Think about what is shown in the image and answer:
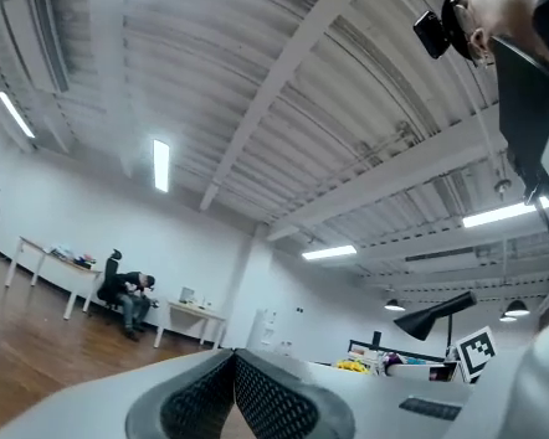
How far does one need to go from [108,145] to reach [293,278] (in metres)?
4.928

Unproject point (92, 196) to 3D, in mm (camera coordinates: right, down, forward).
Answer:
(-3375, -599, 2620)

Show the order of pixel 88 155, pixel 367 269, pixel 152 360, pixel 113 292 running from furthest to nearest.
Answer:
1. pixel 367 269
2. pixel 88 155
3. pixel 113 292
4. pixel 152 360

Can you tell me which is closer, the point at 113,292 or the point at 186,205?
the point at 113,292

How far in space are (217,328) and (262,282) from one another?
1.339m

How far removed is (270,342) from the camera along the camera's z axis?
128.82 inches

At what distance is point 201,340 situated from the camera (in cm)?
292.0

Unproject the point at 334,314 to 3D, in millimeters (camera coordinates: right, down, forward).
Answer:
(1770, 2581, 4851)

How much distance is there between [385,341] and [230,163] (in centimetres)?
708.8

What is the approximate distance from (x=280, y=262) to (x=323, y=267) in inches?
55.77

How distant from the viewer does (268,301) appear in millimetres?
3943

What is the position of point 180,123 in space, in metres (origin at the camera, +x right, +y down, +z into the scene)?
(-1.161, -1.308, 2.204)

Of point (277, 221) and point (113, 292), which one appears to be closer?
point (113, 292)

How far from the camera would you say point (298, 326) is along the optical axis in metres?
4.157

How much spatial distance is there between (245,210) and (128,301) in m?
2.770

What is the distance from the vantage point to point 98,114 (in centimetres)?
205.3

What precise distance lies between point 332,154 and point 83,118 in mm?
3903

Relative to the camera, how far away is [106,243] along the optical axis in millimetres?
2564

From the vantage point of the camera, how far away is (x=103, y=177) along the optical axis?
110.75 inches

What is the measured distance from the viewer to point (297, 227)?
3.361 metres

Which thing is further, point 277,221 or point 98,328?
point 277,221

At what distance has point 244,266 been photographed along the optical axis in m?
3.903

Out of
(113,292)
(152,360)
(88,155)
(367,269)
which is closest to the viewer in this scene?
(152,360)
